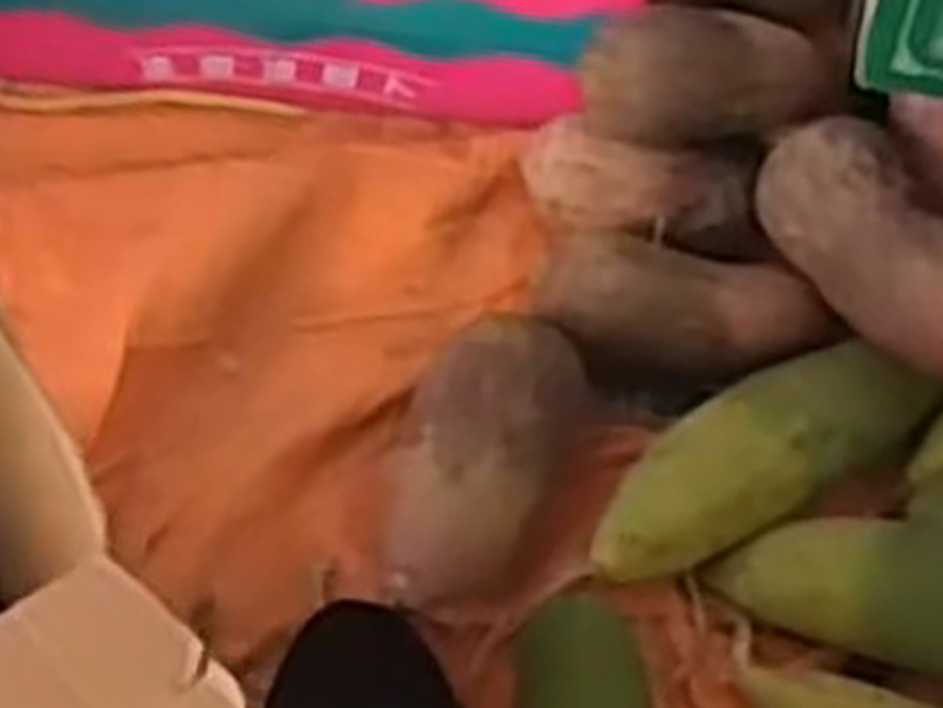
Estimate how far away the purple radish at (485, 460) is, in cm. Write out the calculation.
Endpoints: (542, 321), (400, 605)
Actual size: about 13.8 cm
Size in the image = sqrt((542 - 400)^2 + (605 - 321)^2) = 318 px
Focal length: about 1820 px
Depth = focal length * actual size / size in the image = 1820 * 13.8 / 318 = 79.0 cm
